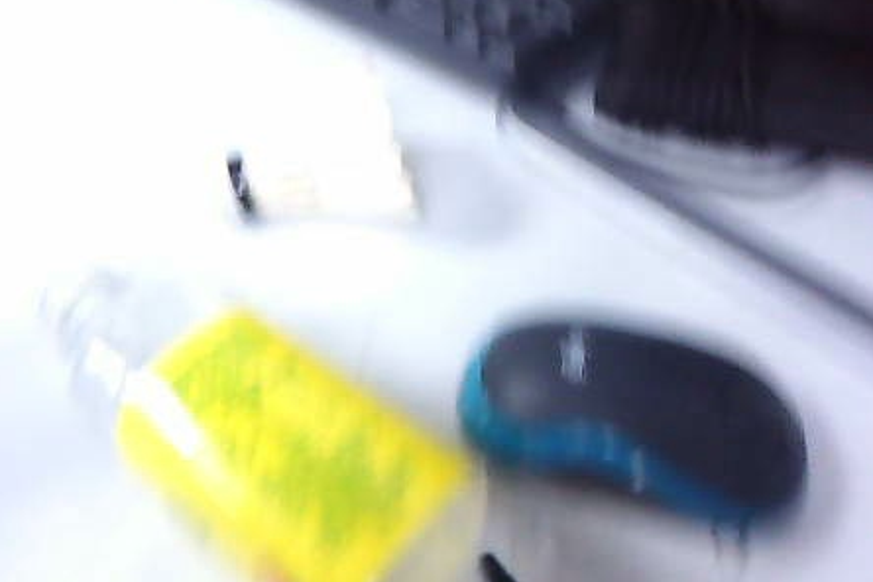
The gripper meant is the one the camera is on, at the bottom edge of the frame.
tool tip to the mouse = 18 cm
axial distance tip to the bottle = 9 cm
